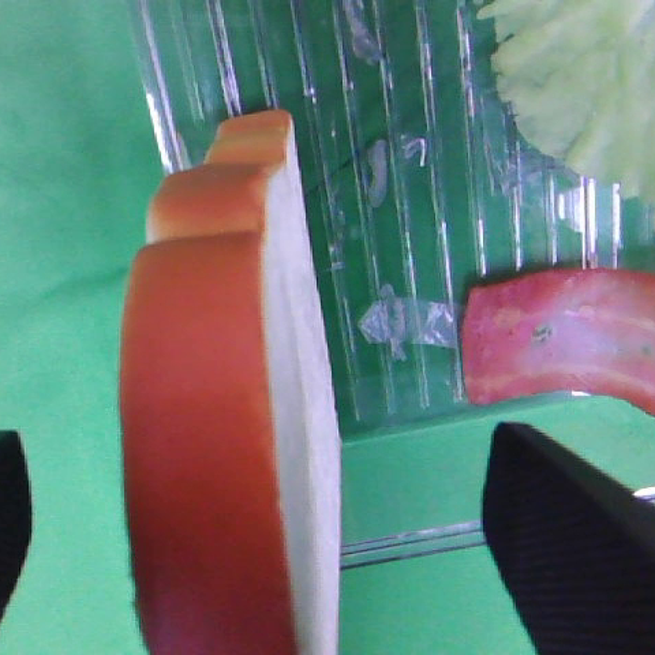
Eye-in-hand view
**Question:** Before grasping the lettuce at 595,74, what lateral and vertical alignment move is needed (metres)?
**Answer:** right: 0.092; up: 0.064

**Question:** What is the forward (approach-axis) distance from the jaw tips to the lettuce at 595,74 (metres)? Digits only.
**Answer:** 0.088

